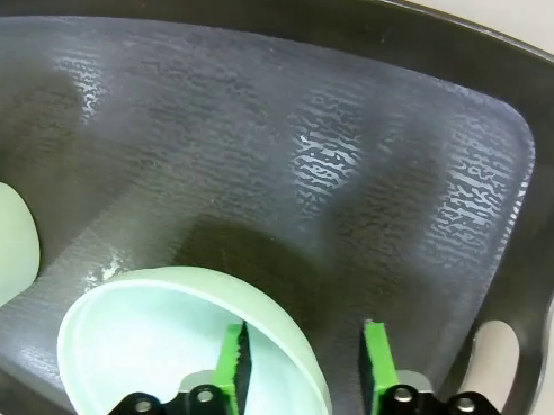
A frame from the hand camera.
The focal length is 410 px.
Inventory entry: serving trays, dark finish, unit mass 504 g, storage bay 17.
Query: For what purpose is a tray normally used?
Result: Holding or carrying items
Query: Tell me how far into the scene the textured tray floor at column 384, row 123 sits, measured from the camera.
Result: 14.8 centimetres.
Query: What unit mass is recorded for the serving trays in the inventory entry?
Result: 504 g
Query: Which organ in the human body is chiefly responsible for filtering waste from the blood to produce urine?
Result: The kidney
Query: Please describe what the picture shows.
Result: A robotic gripper with bright green and black fingers is positioned over a dark tray with a textured surface, with one finger reaching into a pale green round container and part of another pale green object visible at the left edge.
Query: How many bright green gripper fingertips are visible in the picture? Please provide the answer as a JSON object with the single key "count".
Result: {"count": 2}
